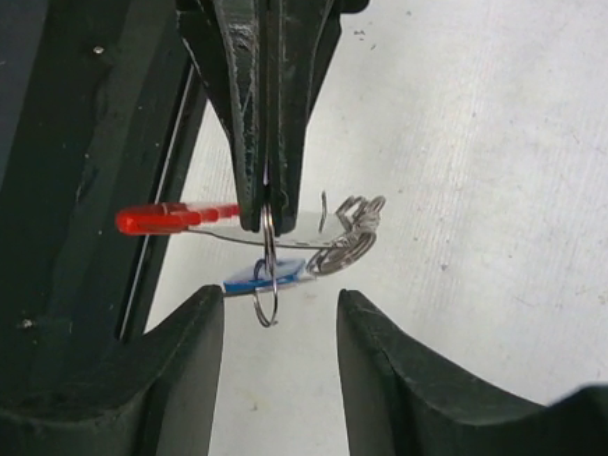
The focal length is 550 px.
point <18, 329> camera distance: 46.6 cm
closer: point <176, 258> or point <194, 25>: Point <194, 25>
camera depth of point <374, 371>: 9.0 cm
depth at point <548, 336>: 43.1 cm
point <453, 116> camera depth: 44.3 cm
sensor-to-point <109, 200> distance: 46.4 cm
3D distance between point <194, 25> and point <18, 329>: 40.1 cm
